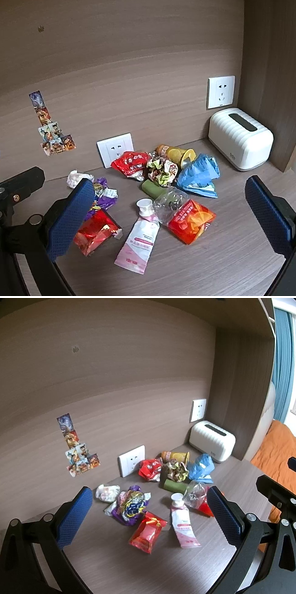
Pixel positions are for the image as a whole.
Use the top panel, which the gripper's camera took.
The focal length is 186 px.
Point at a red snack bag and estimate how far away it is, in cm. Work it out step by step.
Location: (129, 163)
Edges: (118, 157), (144, 168)
Apparent size = sqrt((144 - 118)^2 + (168 - 157)^2) = 28 px
Actual size: about 6.5 cm
Distance from the camera = focal length * actual size / apparent size = 186 * 6.5 / 28 = 43.2 cm
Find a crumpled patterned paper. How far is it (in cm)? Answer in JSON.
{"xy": [162, 170], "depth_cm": 37.5}
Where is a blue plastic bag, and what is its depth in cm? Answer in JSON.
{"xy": [201, 175], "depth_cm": 35.9}
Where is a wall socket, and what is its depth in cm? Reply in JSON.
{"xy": [221, 91], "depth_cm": 48.3}
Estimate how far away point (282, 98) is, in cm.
37.0
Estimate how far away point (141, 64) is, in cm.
37.5
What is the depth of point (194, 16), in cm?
35.8
